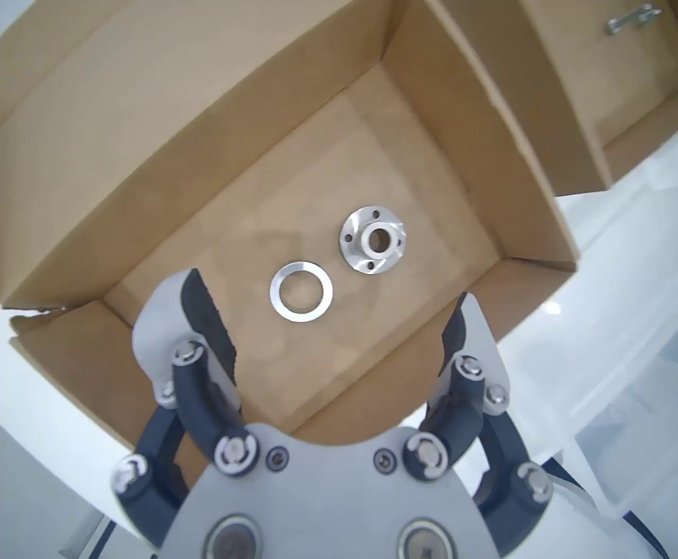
Operator: For the flanged hub at column 374, row 241 and point column 291, row 477, which is farther from the camera?
Robot: the flanged hub at column 374, row 241
Operator: Is it point column 532, row 333 or the flat washer at column 301, row 291 that's farther from the camera?
Robot: point column 532, row 333
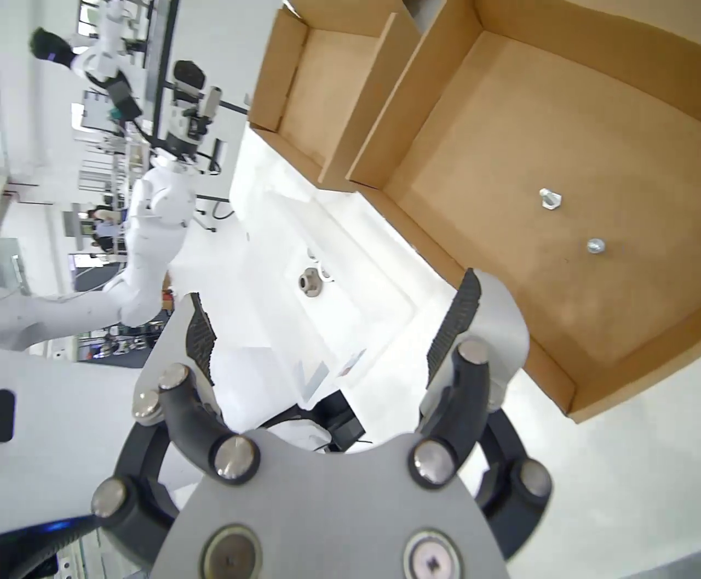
Operator: For the metal flanged nut at column 308, row 284 and point column 485, row 136, which is farther from the camera?
Robot: the metal flanged nut at column 308, row 284
Operator: Is it point column 189, row 267 or point column 465, row 114 that's farther from the camera?
Robot: point column 189, row 267
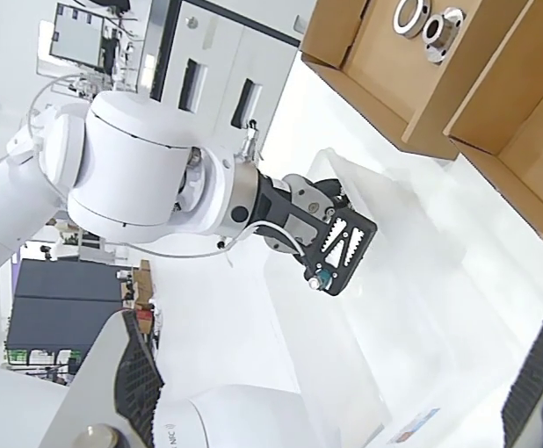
Operator: For point column 311, row 198 and point column 3, row 78, which is farther from the camera?
Robot: point column 3, row 78
Operator: Is it point column 44, row 406 or point column 494, row 238 that's farther from the camera?
Robot: point column 44, row 406
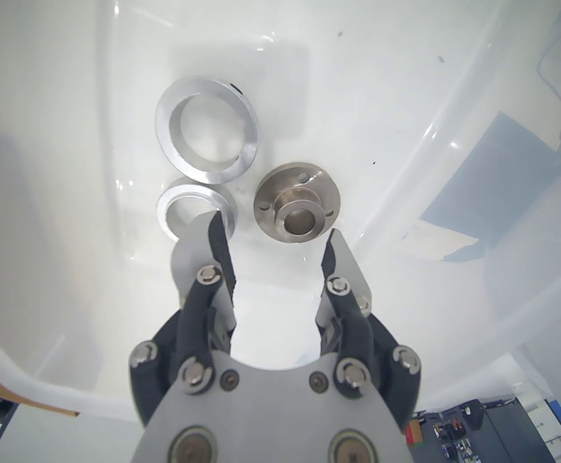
Operator: For the flange at column 297, row 201 and point column 148, row 299, which is farther from the camera?
Robot: point column 148, row 299
Operator: Is it point column 474, row 121 or point column 253, row 355 that's farther from the camera?
Robot: point column 253, row 355
